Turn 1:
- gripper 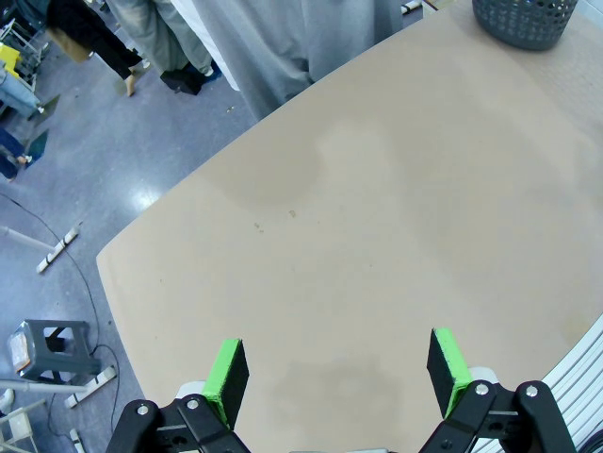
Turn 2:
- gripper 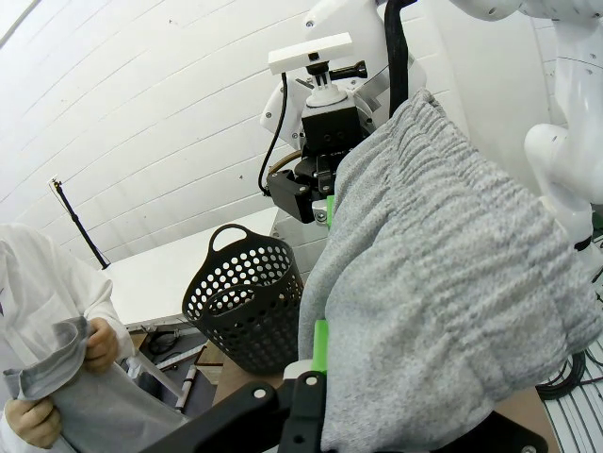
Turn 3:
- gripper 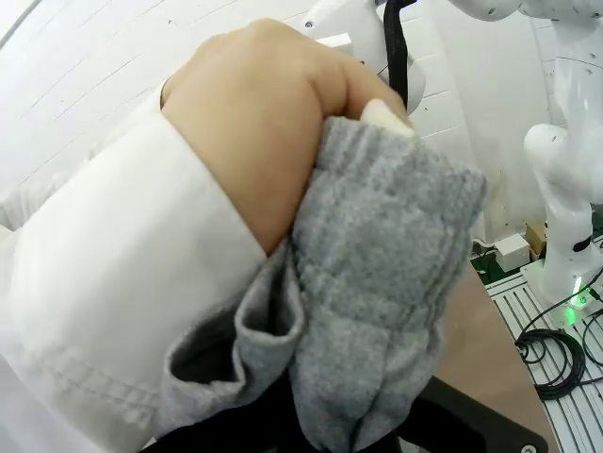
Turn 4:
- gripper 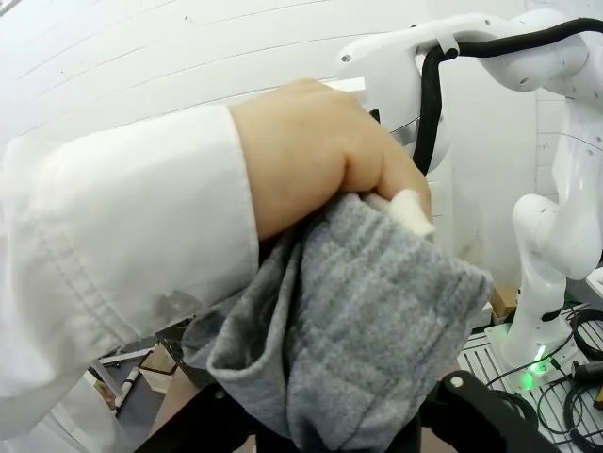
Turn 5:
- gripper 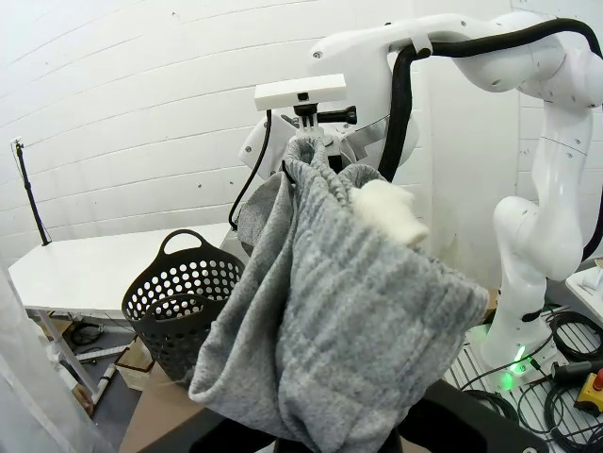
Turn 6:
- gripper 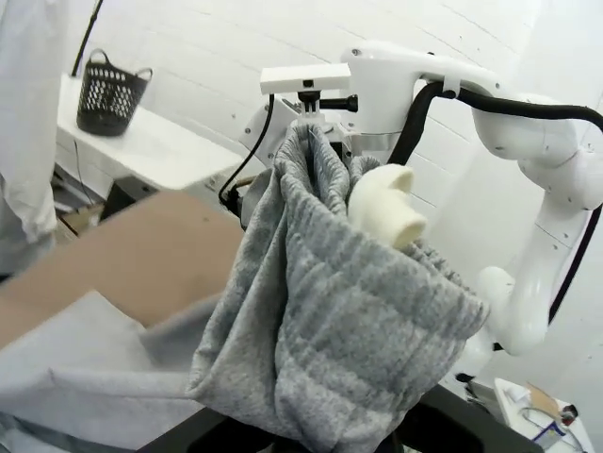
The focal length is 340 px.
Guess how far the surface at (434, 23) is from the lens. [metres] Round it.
Looks like 1.41 m.
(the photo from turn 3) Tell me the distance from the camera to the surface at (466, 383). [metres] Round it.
It's roughly 0.46 m from the lens.
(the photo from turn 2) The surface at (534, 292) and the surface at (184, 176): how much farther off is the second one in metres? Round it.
It's 1.69 m farther away.
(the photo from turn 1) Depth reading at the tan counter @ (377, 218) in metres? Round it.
It's 0.46 m away.
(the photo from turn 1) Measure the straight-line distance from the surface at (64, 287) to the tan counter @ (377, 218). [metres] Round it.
2.08 m or so.
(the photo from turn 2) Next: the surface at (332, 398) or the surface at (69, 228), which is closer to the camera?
the surface at (332, 398)
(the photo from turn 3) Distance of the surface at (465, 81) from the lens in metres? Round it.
Roughly 1.42 m from the viewpoint.
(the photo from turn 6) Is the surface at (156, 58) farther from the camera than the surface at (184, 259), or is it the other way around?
It would be the surface at (156, 58).
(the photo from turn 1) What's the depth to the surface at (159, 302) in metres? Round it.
I'd say 0.52 m.
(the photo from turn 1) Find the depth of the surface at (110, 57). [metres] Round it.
Approximately 1.92 m.
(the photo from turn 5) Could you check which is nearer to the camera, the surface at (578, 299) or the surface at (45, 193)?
Pretty sure it's the surface at (578, 299).
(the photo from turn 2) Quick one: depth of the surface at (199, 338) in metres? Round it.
Roughly 2.08 m from the viewpoint.
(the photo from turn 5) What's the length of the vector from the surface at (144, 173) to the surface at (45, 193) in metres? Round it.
I get 0.75 m.
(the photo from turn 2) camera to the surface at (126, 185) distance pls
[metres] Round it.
The depth is 1.80 m.
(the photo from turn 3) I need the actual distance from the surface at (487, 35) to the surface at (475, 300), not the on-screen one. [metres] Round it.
I'd say 1.41 m.
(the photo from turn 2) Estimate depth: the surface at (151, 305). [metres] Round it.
Approximately 1.09 m.
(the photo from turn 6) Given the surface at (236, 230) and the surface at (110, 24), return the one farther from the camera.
Probably the surface at (110, 24).
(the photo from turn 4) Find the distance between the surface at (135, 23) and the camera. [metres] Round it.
1.39 m.
